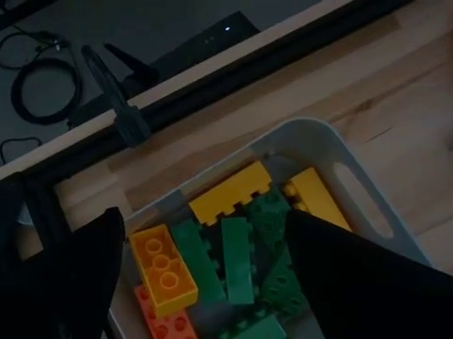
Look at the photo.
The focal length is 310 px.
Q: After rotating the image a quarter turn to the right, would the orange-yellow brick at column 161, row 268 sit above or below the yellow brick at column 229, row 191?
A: Above
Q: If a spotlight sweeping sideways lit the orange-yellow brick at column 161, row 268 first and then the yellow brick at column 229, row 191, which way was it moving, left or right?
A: Right
